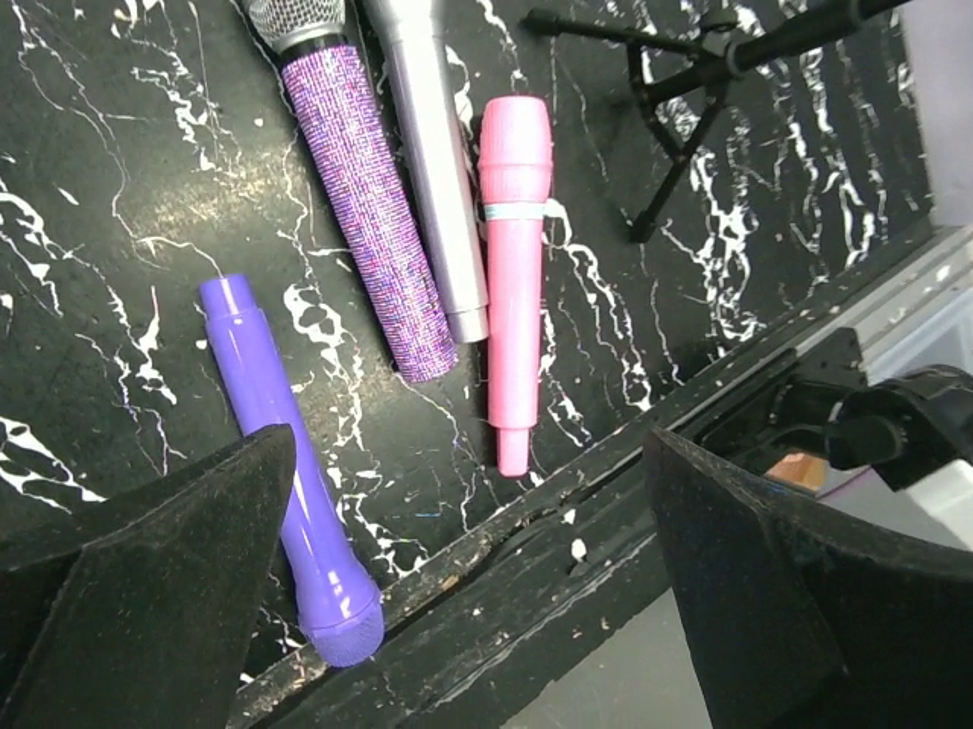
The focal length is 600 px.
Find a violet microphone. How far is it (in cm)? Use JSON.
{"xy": [339, 600], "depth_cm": 33.6}
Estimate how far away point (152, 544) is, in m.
0.08
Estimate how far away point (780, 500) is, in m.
0.10
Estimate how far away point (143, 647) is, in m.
0.08
